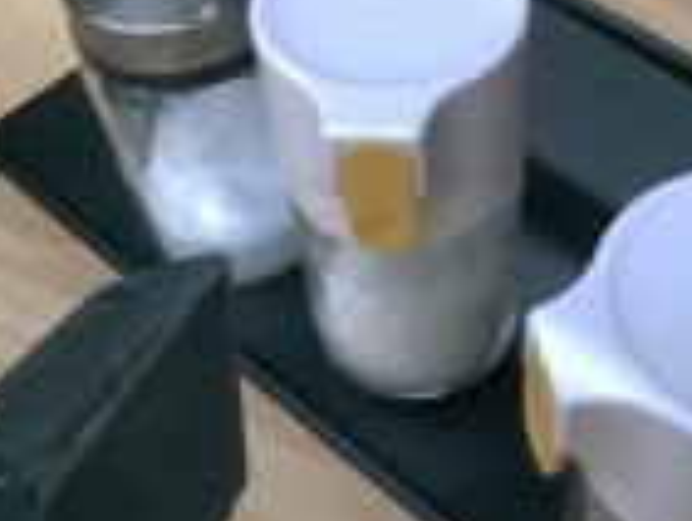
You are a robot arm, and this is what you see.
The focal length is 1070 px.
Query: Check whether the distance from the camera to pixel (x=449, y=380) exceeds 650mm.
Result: no
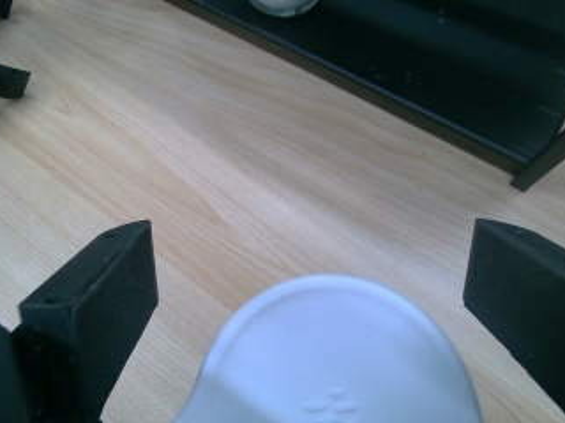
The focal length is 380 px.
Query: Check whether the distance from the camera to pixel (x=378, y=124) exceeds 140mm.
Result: yes
